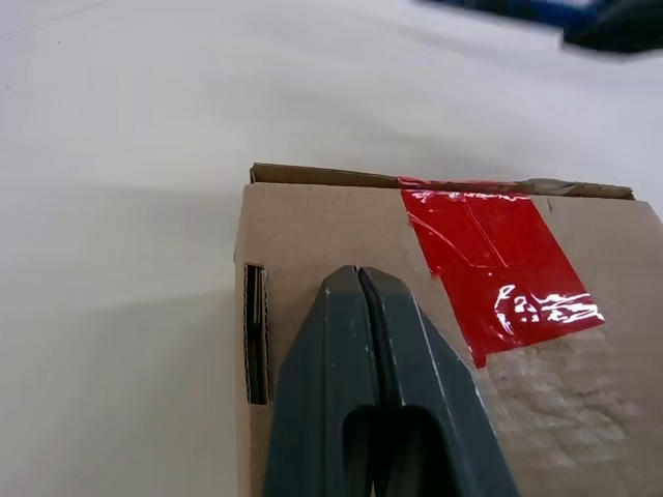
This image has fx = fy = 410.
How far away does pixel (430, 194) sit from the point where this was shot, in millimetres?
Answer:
about 126 mm
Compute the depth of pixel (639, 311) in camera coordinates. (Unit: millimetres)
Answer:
about 120 mm
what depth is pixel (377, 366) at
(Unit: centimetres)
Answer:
about 6.3 cm
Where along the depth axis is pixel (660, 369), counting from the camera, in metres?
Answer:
about 0.109 m
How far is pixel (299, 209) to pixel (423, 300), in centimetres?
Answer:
about 4.0 cm
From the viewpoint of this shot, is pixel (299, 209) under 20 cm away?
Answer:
yes
